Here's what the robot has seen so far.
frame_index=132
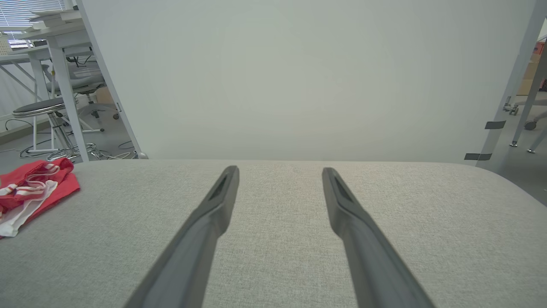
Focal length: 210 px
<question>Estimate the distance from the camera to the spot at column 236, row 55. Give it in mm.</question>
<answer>590</answer>
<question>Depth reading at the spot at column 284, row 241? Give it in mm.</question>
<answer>264</answer>
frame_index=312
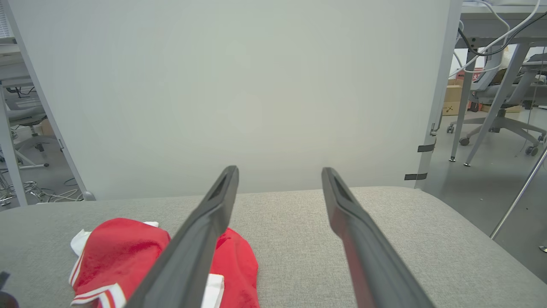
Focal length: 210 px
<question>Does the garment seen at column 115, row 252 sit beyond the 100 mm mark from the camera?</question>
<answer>Yes</answer>
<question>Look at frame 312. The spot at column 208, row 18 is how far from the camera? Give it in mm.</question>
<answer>523</answer>
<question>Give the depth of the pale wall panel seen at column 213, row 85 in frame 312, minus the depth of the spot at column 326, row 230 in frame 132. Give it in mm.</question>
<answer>312</answer>
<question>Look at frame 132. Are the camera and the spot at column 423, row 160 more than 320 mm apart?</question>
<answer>Yes</answer>
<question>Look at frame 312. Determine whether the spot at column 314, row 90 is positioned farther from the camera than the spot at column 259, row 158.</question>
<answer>No</answer>
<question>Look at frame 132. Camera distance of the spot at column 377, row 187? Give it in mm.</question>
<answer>352</answer>
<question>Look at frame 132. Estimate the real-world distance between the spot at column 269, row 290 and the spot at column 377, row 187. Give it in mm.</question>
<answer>242</answer>
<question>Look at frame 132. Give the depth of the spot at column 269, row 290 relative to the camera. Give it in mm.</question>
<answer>213</answer>
